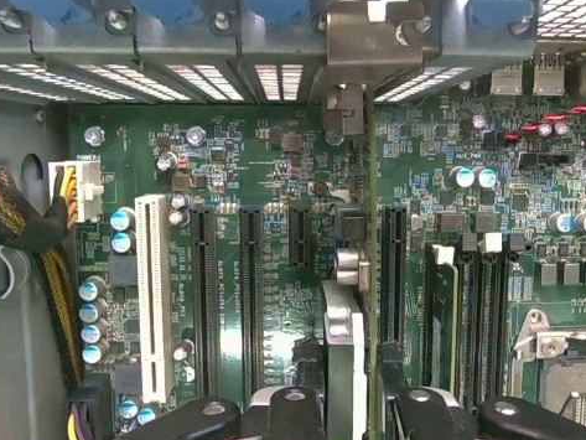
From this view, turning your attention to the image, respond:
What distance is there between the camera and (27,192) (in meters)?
0.191

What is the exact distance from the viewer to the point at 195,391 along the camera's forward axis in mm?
223

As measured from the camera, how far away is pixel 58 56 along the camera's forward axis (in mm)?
102

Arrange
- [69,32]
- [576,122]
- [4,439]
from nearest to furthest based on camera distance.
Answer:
[69,32] < [4,439] < [576,122]

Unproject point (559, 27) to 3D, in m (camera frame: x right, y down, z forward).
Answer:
(0.090, -0.065, 0.155)

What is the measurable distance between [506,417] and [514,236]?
0.123 metres

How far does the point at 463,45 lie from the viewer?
0.321 feet

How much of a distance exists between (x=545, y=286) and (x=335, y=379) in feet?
0.422

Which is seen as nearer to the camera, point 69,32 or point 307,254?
point 69,32

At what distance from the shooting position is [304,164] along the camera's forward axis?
8.25 inches

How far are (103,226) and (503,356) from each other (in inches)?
7.37

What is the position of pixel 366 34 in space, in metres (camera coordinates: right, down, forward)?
(0.015, -0.038, 0.096)

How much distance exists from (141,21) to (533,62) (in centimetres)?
16.0

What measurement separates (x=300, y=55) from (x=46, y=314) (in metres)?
0.163

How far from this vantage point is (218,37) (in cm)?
9.8

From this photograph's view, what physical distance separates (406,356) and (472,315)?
3.5 centimetres

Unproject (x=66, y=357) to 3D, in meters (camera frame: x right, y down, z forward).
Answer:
(-0.096, 0.058, 0.214)

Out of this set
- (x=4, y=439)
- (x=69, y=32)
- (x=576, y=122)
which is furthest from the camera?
(x=576, y=122)

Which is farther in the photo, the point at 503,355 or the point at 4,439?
the point at 503,355

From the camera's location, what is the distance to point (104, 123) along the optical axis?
0.679 feet

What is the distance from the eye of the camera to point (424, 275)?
0.709ft

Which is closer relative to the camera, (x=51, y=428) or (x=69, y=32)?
(x=69, y=32)

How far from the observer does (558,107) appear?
20.3cm
